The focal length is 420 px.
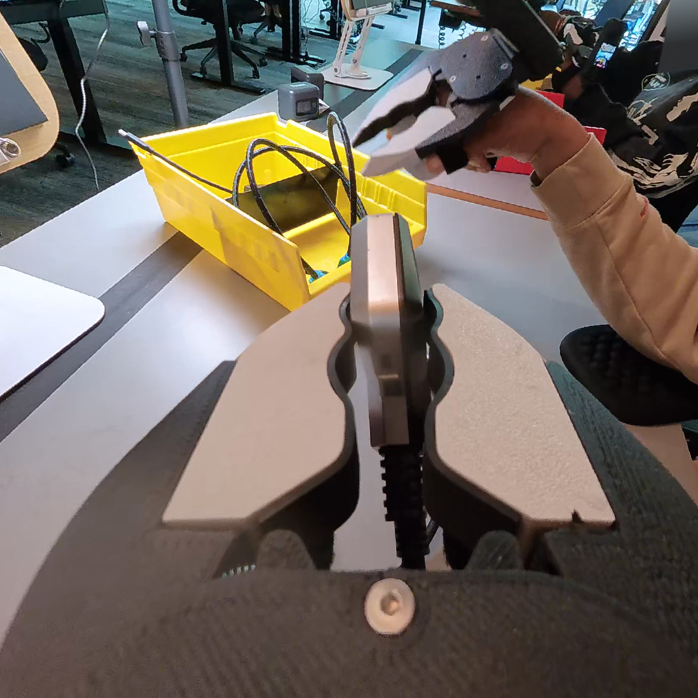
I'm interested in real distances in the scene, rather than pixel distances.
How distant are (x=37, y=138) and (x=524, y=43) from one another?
402 mm

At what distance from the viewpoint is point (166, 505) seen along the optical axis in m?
0.07

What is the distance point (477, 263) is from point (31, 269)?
52.5 cm

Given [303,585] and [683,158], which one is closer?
[303,585]

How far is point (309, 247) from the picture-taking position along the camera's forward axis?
557mm

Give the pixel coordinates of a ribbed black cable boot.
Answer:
(404, 501)

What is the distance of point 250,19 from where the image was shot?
317.4 cm

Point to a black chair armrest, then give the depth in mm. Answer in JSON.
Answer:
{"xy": [640, 377], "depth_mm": 405}

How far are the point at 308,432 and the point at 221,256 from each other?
474 millimetres

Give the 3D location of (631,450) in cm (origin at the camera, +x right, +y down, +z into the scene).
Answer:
(5.0, 1.8, 7.1)

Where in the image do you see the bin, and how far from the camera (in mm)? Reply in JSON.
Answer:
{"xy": [238, 240], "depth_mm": 458}

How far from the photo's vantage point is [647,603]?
52mm

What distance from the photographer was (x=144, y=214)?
582mm

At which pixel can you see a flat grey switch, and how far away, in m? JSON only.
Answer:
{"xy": [382, 295], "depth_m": 0.103}

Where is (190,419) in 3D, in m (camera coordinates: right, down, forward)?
(-0.029, 0.013, 0.084)

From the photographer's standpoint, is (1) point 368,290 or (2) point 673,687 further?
(1) point 368,290

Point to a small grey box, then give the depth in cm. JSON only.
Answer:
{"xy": [300, 99], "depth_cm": 79.8}

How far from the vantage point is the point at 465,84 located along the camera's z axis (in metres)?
0.31

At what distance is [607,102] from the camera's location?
0.85m

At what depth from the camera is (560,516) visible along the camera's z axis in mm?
63

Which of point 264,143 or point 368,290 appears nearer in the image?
point 368,290

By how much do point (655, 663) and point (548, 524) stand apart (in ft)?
0.06
